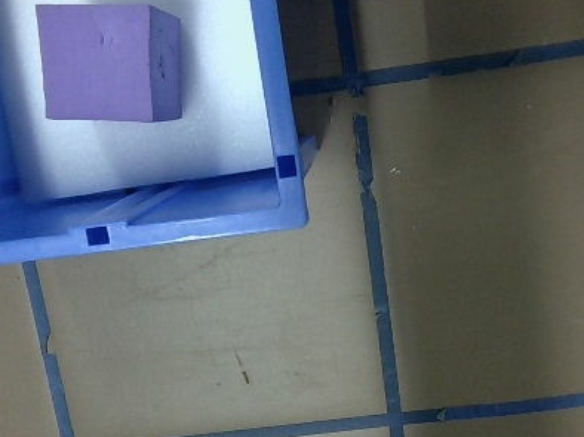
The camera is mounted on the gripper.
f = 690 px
if the fingers only open to 3.1 cm, is the purple block at (110, 55) too wide for them? Answer yes or no.
Yes
Right or left: which way would the purple block at (110, 55) need to move to be horizontally centred in the frame?
Right
